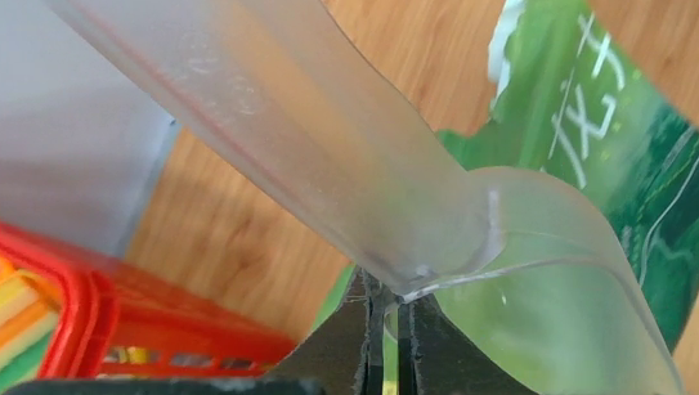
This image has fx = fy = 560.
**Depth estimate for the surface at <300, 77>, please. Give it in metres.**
0.079 metres

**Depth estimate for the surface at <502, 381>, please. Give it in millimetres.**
75 millimetres

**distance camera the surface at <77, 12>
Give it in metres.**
0.069 metres

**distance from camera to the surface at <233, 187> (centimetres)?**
56.2 centimetres

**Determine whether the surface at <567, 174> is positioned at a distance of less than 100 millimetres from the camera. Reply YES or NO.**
NO

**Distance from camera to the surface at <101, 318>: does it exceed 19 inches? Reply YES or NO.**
NO

